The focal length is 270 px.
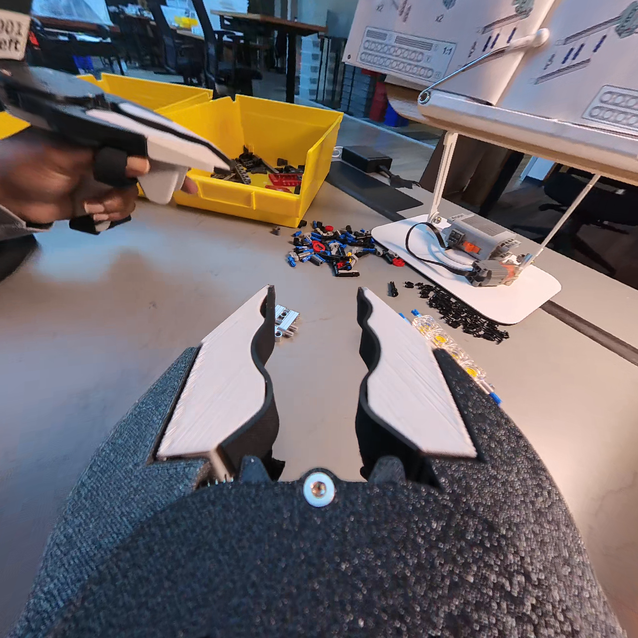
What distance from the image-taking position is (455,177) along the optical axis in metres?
2.275

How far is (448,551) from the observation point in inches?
1.74

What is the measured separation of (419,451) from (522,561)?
23 mm

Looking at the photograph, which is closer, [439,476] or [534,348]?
[439,476]

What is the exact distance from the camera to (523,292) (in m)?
0.330

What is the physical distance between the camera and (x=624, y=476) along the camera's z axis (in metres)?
0.190

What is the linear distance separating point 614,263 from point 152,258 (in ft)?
9.041

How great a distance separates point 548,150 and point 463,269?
139 millimetres

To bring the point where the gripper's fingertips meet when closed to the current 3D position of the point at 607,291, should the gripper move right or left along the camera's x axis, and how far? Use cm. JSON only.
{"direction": "right", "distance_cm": 38.7}

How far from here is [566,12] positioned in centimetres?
20.9

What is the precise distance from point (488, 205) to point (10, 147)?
2182mm

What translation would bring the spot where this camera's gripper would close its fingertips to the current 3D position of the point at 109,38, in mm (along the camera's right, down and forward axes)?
(-1444, -1919, 1692)

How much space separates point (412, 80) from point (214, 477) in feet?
1.221

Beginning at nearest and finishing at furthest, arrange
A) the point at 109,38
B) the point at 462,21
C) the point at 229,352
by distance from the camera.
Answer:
the point at 229,352, the point at 462,21, the point at 109,38

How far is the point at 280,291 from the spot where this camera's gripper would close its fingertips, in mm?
145

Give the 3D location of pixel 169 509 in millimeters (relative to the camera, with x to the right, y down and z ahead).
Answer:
(-27, 35, 49)

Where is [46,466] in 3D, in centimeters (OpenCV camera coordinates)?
(-16.1, 8.7, 15.9)

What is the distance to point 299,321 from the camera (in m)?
0.262

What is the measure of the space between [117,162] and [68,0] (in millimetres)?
2871

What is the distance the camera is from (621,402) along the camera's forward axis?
235 mm

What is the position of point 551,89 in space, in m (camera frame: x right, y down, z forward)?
(0.191, -0.188, 0.220)

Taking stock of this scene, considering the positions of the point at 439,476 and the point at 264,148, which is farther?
the point at 264,148

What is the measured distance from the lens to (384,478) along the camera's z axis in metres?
0.057

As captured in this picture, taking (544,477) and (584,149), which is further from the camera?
(584,149)

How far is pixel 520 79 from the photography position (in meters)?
0.231

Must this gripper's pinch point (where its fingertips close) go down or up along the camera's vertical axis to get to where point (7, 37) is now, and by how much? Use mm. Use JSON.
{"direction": "up", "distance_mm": 181}

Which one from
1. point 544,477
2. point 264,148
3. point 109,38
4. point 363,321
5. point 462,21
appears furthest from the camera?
point 109,38
